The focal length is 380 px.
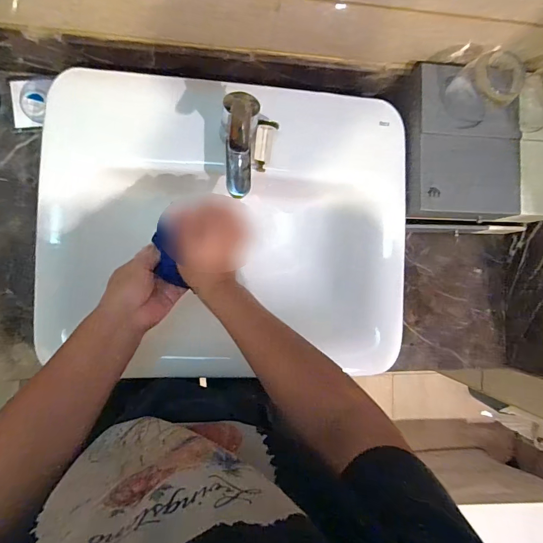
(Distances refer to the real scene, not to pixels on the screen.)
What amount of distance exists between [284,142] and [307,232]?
0.150 metres

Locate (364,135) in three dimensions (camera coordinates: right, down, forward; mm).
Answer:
(146, -212, 589)

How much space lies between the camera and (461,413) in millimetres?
1325

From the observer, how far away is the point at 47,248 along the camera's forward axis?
526 millimetres

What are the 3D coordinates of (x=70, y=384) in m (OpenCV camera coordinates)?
(-0.194, 0.109, 0.363)

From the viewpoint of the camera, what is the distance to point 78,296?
559 millimetres

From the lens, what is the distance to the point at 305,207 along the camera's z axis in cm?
62.6

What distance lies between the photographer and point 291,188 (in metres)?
0.626

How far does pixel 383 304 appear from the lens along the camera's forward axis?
1.932 feet

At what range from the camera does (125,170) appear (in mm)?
578

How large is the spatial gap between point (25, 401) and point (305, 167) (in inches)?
19.01

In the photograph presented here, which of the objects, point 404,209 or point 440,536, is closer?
point 440,536

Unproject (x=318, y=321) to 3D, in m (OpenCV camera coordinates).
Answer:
(0.078, 0.082, 0.620)

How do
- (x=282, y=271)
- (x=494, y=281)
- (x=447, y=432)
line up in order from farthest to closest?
(x=447, y=432)
(x=494, y=281)
(x=282, y=271)

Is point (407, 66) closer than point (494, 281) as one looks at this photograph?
Yes

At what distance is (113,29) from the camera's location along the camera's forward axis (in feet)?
1.731

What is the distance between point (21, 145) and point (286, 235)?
0.452 m

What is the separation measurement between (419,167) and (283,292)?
290mm

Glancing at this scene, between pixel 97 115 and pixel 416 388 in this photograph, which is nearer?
pixel 97 115

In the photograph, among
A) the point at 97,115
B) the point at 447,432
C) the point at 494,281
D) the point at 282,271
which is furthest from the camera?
the point at 447,432

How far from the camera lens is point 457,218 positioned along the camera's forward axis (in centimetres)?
61.3

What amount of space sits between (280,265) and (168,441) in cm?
37.9

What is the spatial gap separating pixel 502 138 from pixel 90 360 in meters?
0.665
